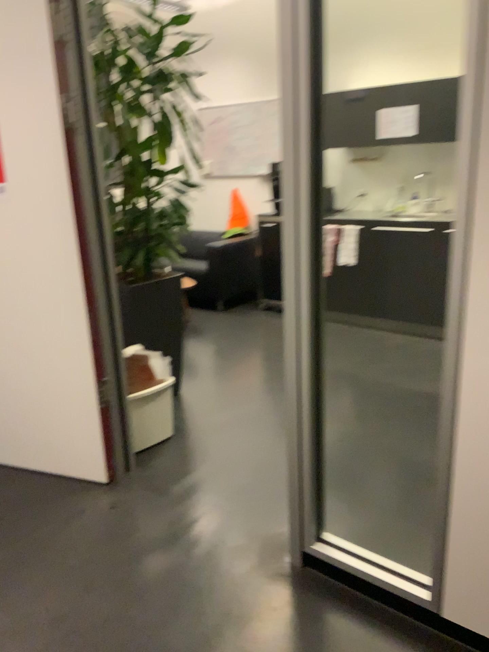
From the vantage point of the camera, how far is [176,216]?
119 inches

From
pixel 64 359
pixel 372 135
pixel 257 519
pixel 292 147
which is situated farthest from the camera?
pixel 372 135

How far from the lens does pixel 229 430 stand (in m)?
2.88

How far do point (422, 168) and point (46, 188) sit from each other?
3370 millimetres

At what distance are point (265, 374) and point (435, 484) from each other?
2039 millimetres

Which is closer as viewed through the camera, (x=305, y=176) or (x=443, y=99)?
(x=305, y=176)

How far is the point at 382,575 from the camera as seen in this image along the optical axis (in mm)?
1678

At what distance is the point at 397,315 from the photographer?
4.33 metres

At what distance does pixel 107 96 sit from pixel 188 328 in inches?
83.1

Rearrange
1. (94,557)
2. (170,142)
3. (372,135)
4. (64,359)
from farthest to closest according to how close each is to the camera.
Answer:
(372,135), (170,142), (64,359), (94,557)

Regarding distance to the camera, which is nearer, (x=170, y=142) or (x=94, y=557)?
(x=94, y=557)

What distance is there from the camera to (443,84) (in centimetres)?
401

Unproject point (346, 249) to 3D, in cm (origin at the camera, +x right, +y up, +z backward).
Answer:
(84, 57, -445)

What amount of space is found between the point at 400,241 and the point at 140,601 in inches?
126

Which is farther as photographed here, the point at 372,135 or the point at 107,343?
the point at 372,135

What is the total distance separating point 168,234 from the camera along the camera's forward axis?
3.03m

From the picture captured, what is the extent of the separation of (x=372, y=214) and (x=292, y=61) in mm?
3562

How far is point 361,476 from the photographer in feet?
7.85

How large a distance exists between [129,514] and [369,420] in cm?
135

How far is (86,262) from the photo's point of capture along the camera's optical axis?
7.16ft

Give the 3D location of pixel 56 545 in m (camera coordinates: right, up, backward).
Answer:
(-0.70, -0.84, -2.03)

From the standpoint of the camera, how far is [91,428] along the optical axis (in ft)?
7.75

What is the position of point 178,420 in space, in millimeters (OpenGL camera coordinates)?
(-358, -558, -2998)
